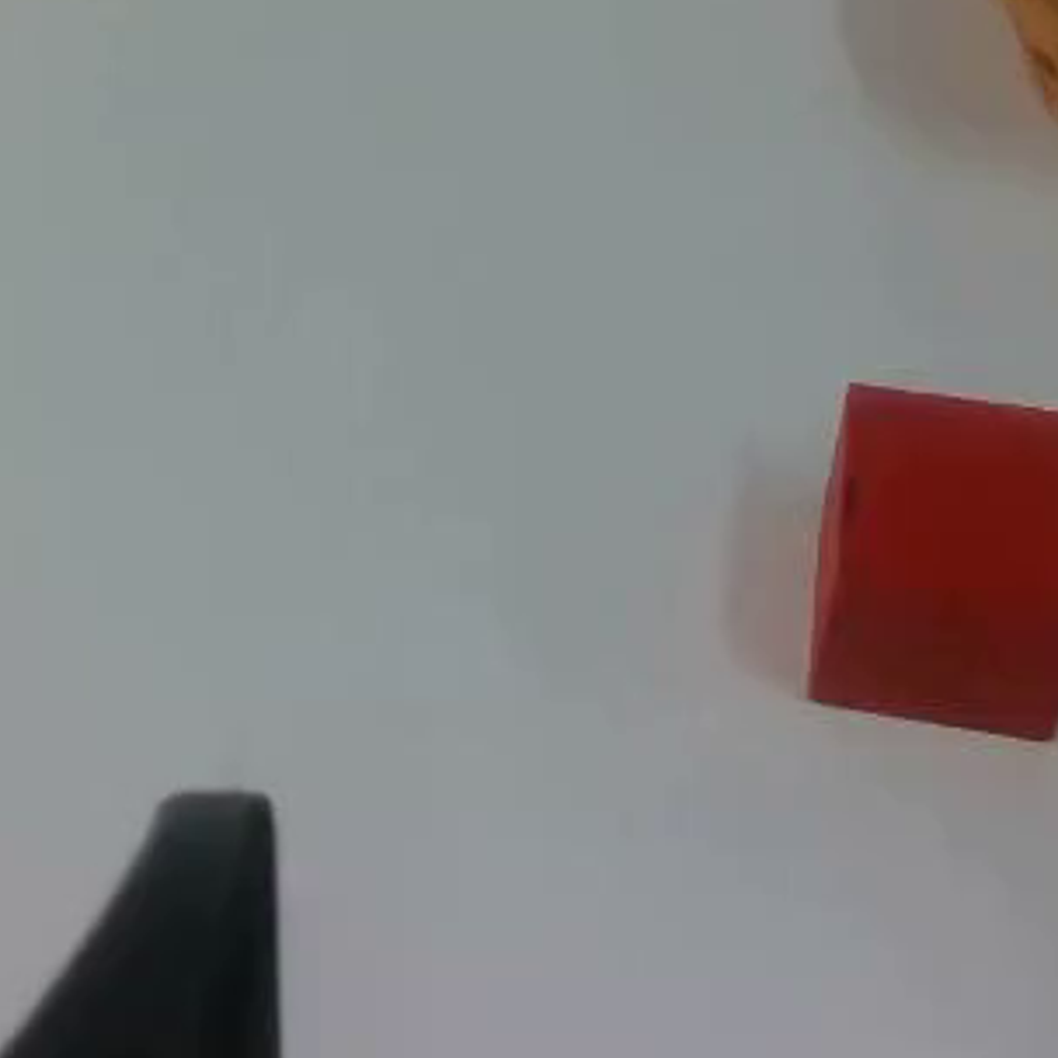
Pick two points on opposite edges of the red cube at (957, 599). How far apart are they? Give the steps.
Physical size ~ 6.6 cm
Edges: (941, 722), (983, 402)
Apparent size = sqrt((983 - 941)**2 + (722 - 402)**2) = 323 px
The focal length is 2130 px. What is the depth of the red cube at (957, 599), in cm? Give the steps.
Distance = focal length * physical size / apparent size = 2130 * 6.6 / 323 = 43.5 cm
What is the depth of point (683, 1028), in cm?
40.4
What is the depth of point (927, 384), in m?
0.498
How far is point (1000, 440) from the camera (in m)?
0.427
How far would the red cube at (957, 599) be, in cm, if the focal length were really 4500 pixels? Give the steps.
Distance = focal length * physical size / apparent size = 4500 * 6.6 / 323 = 92.0 cm
